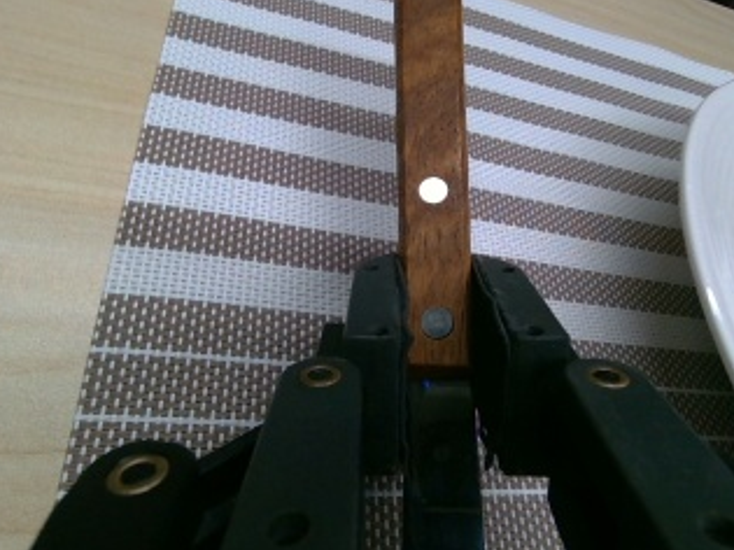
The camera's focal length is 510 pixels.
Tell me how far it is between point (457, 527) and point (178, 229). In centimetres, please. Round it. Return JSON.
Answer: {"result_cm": 8}
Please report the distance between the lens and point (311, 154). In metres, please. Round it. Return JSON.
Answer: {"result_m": 0.14}
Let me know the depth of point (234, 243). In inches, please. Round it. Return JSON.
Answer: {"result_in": 5}
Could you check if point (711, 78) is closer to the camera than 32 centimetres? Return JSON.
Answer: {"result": true}
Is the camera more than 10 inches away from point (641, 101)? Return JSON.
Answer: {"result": false}
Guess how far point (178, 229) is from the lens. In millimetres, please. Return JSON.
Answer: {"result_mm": 115}
